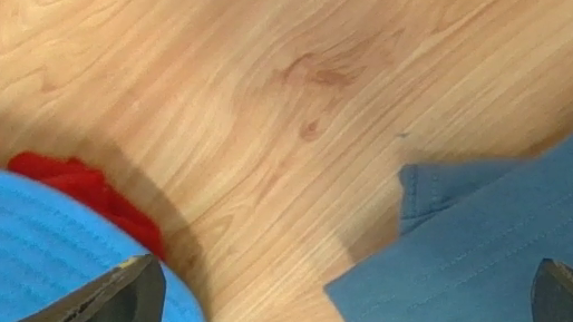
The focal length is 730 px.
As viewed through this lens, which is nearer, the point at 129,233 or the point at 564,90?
the point at 564,90

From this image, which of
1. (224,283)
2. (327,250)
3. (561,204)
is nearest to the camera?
(561,204)

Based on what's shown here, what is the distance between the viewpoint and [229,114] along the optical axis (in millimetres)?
267

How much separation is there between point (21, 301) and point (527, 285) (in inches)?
6.52

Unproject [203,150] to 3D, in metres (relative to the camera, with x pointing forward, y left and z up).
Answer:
(0.275, 0.030, 0.003)

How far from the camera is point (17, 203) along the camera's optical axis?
263 mm

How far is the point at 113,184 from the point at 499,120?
0.504ft

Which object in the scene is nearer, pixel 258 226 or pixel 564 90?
pixel 564 90

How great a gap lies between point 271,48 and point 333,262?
8.0cm

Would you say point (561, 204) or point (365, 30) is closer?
point (561, 204)

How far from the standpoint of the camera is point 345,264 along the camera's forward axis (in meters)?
0.263

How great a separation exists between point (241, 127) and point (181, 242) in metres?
0.055

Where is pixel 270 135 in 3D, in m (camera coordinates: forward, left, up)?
(0.263, 0.005, 0.009)

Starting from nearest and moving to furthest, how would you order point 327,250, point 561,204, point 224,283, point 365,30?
point 561,204, point 365,30, point 327,250, point 224,283

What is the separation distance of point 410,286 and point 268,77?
0.292 ft

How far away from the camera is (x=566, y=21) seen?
0.215 metres

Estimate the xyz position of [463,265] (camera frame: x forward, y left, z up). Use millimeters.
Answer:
(217, -54, -32)

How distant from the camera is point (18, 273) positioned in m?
0.252

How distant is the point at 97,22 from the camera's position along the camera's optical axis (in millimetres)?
281

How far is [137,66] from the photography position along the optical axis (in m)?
0.278

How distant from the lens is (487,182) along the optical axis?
22.0 centimetres

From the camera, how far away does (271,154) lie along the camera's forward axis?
0.264m

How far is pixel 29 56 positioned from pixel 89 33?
0.100 feet
